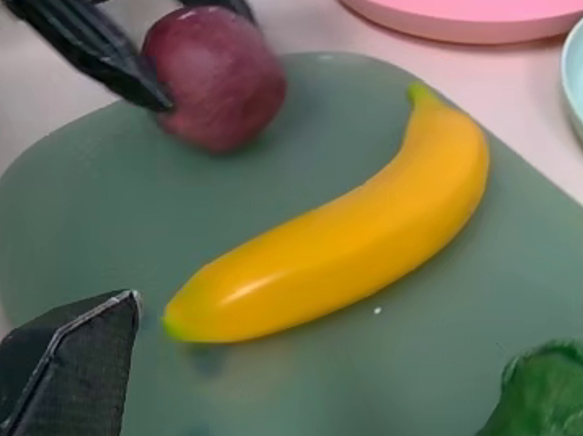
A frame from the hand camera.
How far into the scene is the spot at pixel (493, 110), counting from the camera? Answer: 12.0 inches
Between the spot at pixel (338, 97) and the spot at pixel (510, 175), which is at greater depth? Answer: the spot at pixel (338, 97)
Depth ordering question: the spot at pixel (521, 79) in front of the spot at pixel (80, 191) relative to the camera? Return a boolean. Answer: false
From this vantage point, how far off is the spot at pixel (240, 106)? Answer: 10.0 inches
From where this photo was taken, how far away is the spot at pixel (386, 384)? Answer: 7.9 inches
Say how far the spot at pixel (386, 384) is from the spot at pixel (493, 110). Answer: 6.3 inches
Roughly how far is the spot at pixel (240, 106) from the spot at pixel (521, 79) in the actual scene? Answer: 5.9 inches
